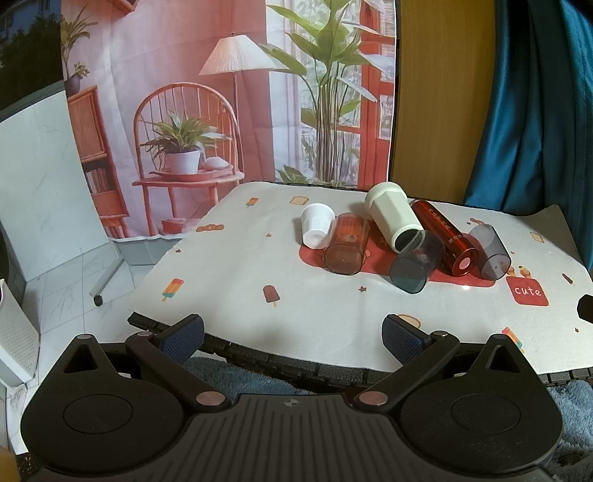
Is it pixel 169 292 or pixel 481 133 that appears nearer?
pixel 169 292

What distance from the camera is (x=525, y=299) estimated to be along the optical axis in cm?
36.1

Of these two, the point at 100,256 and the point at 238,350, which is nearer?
the point at 238,350

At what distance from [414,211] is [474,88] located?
1.302 ft

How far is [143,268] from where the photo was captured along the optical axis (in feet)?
4.045

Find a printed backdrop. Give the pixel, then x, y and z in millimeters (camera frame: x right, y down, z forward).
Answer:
[230,93], at (-199, -496, 749)

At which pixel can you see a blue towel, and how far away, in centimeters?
[241,375], 31.6 centimeters

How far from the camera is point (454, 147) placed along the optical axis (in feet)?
2.084

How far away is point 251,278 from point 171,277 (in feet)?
0.464

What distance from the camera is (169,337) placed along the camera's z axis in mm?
101

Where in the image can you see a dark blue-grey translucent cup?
[417,265]

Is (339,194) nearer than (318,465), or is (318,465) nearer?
(318,465)

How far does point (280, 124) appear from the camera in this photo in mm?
809

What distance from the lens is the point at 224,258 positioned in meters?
0.484

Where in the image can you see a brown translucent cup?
(347,245)

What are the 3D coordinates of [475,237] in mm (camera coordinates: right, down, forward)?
(341, -28, 438)

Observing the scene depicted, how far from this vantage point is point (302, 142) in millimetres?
842

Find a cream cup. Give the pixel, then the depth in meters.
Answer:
[395,217], 0.463 meters

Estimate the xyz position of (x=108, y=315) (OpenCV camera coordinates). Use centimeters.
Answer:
(-81.8, 28.1, 99.6)

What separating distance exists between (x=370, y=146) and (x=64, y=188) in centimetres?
158.3

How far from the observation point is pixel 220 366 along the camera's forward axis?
32.3 centimetres

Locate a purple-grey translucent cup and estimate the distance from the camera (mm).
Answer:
[491, 252], 390 mm

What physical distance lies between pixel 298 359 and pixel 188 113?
2.730 feet
